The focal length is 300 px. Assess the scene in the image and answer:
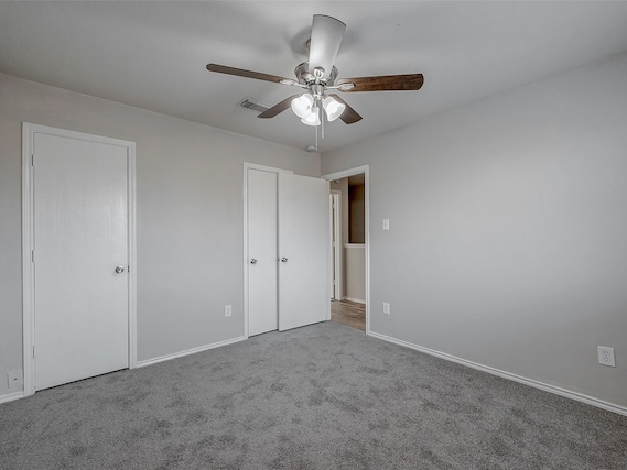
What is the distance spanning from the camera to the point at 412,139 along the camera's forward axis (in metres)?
3.07

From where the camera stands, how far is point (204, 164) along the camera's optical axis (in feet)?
10.4

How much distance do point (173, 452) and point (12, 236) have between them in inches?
76.6

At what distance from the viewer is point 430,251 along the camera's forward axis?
9.61 ft

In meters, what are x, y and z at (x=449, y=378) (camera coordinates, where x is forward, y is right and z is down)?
(2.40, 1.12, 1.18)

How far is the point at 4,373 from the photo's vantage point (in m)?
2.17

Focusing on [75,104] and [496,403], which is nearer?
[496,403]

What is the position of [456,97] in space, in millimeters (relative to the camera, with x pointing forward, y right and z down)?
(2493, 1226, -1175)

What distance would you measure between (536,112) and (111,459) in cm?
354

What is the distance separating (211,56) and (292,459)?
247 cm

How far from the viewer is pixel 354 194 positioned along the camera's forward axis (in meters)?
6.21

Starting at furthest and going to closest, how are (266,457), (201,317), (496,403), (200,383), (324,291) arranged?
1. (324,291)
2. (201,317)
3. (200,383)
4. (496,403)
5. (266,457)

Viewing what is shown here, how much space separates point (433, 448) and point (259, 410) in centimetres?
109

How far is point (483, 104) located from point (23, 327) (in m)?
4.05

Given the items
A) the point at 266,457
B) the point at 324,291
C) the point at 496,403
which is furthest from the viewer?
the point at 324,291

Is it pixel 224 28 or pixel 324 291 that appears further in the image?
pixel 324 291

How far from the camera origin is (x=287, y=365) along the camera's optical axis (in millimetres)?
2677

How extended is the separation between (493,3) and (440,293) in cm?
224

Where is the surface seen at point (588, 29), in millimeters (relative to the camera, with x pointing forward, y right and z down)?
(1674, 1599, -1194)

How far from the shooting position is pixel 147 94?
2480 millimetres

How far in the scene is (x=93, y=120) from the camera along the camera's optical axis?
2541 mm

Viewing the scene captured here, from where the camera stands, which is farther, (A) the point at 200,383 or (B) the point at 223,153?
(B) the point at 223,153

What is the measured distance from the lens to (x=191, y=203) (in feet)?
10.0
